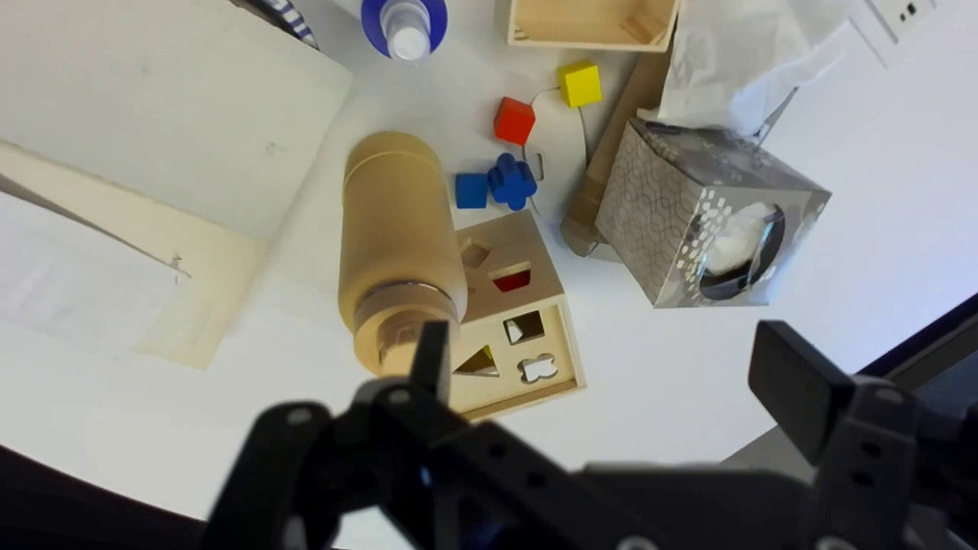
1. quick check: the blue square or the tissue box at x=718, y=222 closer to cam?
The tissue box.
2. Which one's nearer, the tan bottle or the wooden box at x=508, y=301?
The tan bottle.
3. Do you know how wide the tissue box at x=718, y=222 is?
Approximately 16.8 centimeters.
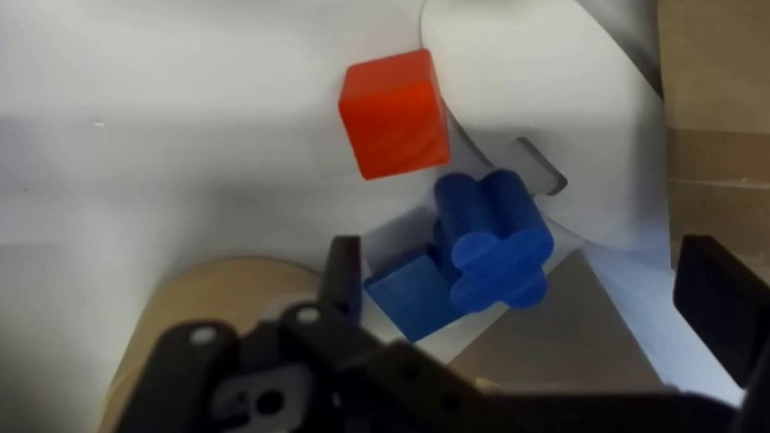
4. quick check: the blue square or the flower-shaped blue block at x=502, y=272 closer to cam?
The flower-shaped blue block.
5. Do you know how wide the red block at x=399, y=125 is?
Approximately 3.0 centimeters.
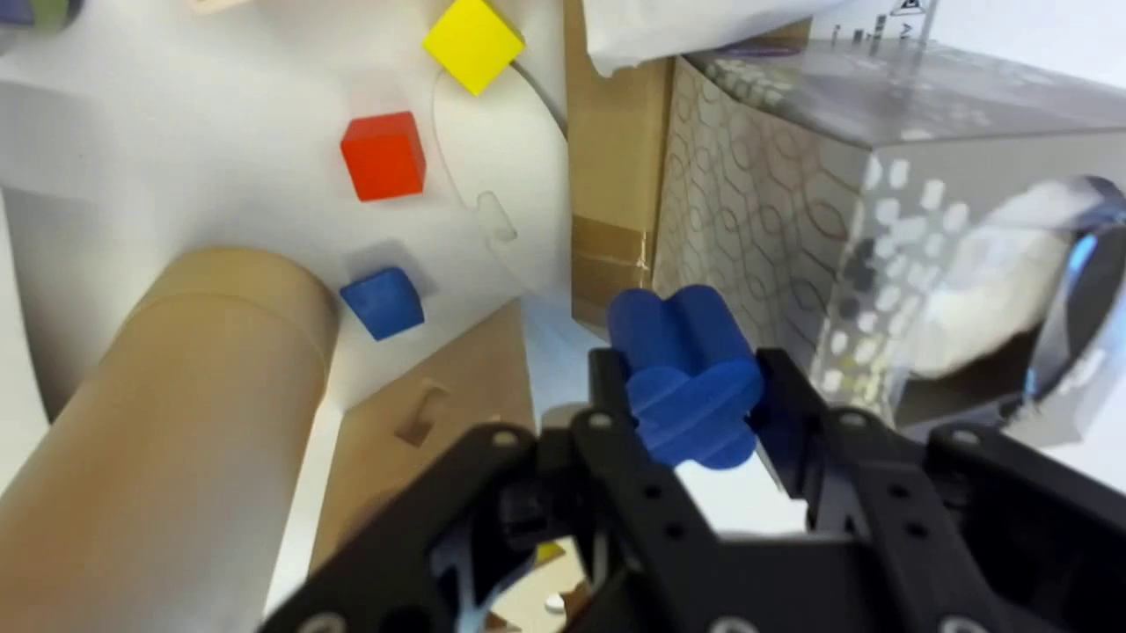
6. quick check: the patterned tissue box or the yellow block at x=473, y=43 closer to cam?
The patterned tissue box.
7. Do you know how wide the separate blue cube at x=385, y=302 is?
Approximately 3.3 centimeters.
